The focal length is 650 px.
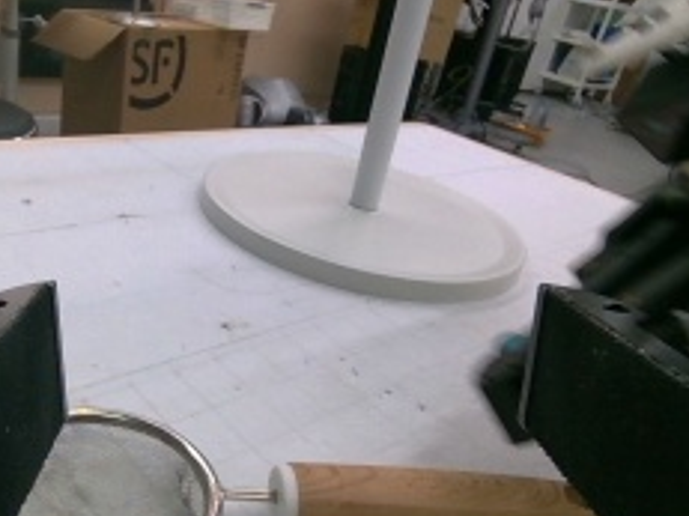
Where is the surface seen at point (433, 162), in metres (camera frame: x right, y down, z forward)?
(0.080, -0.089, 0.640)

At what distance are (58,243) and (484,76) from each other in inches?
145.59

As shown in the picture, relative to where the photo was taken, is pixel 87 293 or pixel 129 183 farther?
pixel 129 183

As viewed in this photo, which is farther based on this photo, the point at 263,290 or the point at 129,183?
the point at 129,183

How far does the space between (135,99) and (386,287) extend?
5.276 feet

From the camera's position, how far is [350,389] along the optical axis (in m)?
0.268

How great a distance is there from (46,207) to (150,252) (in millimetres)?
74

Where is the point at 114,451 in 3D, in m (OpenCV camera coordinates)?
(-0.075, 0.063, 0.199)

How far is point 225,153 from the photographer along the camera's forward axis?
51.6 cm

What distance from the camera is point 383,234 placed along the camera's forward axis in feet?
1.317

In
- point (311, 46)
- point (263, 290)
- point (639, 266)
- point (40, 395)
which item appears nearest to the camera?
point (40, 395)

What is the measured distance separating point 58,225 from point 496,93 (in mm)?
3804

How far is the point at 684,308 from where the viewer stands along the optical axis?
0.661 ft

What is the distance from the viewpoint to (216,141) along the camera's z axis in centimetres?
53.8

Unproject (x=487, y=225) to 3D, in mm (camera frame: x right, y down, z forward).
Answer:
(94, -22, 464)

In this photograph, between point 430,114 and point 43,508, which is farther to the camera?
point 430,114

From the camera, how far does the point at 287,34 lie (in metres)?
3.189

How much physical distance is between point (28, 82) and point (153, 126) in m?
0.932

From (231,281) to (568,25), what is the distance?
524.9cm

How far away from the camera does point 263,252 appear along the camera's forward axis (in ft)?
1.168

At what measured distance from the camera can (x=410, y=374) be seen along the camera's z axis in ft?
0.950

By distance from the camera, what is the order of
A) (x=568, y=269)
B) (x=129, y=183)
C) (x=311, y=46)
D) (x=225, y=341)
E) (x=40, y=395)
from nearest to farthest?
1. (x=40, y=395)
2. (x=225, y=341)
3. (x=129, y=183)
4. (x=568, y=269)
5. (x=311, y=46)

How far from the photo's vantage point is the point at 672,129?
229 mm
